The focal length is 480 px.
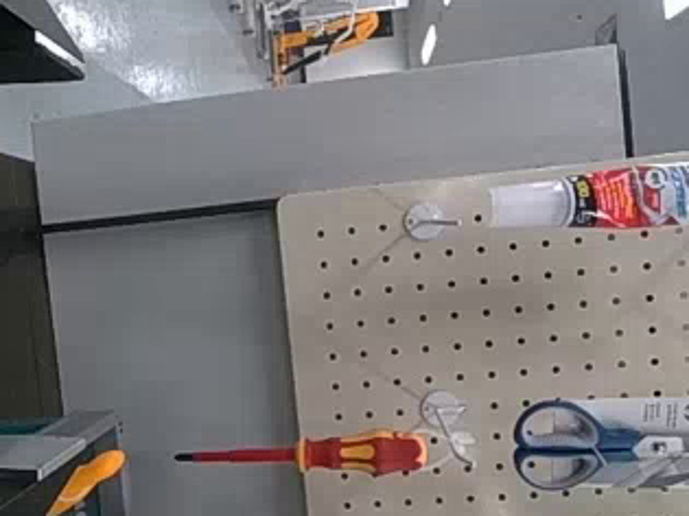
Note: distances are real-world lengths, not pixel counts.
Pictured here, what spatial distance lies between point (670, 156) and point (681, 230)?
6.7cm

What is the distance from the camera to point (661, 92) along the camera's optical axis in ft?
6.018

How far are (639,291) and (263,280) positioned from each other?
1.140ft

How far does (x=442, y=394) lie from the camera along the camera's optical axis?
44.4 centimetres

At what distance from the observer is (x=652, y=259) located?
437 millimetres

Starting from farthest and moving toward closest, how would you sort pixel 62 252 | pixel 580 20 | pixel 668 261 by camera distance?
1. pixel 580 20
2. pixel 62 252
3. pixel 668 261

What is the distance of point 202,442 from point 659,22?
2.169 m

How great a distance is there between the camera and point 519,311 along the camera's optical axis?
441 mm

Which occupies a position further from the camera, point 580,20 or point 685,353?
point 580,20

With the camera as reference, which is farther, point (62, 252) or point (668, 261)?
point (62, 252)

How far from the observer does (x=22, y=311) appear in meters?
0.447

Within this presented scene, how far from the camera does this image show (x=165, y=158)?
1.555 ft

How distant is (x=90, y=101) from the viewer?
1608 mm

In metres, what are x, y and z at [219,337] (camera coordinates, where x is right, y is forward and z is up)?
(-0.128, 0.477, -0.082)

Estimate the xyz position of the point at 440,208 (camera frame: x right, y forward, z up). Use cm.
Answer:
(8.7, 44.1, 4.5)

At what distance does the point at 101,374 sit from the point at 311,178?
0.988 feet

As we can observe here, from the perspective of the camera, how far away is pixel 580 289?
439 mm

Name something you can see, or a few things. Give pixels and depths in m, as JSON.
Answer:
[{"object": "glue tube", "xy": [631, 197], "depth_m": 0.339}]
